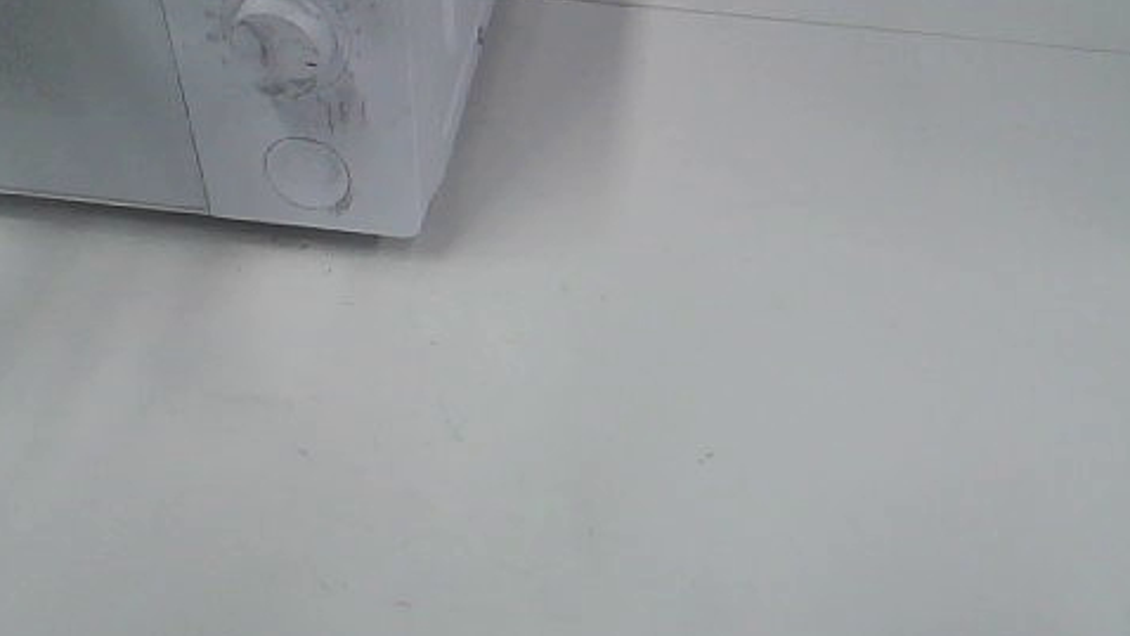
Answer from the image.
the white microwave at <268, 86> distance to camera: 446 mm
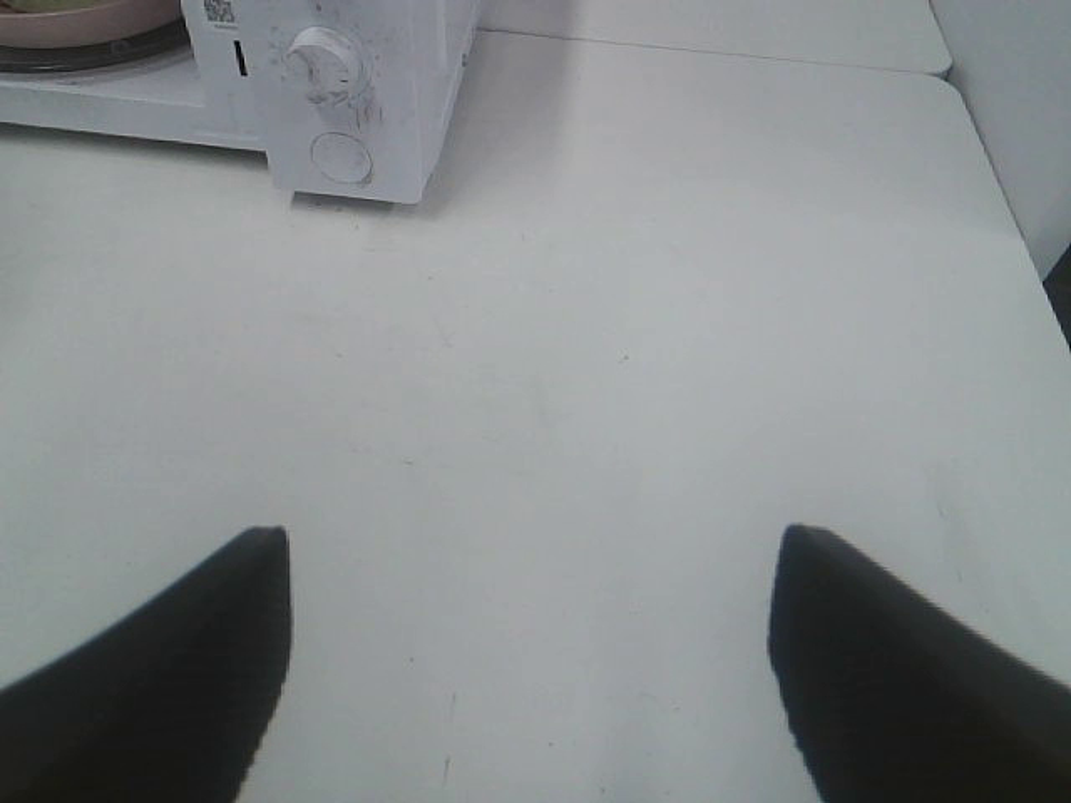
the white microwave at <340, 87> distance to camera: 439 mm
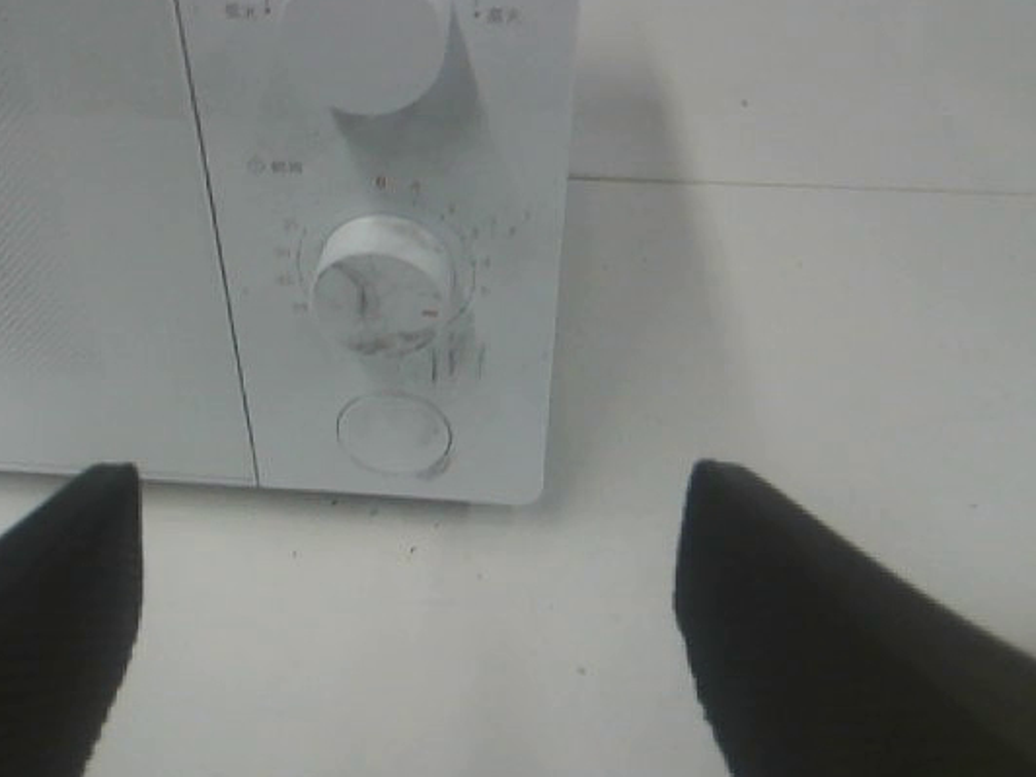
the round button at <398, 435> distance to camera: 302 mm
